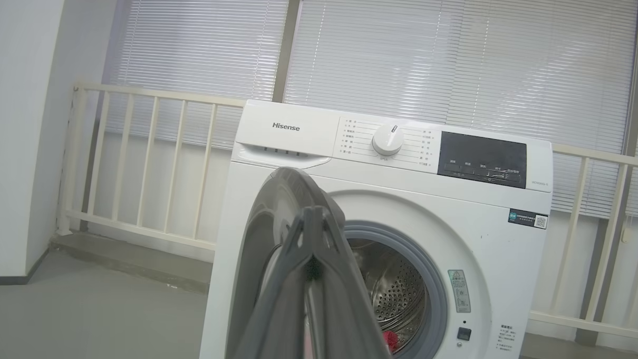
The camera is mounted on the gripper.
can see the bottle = No
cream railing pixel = [143, 163]
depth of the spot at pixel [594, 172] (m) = 1.27
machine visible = Yes
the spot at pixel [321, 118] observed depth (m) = 0.51
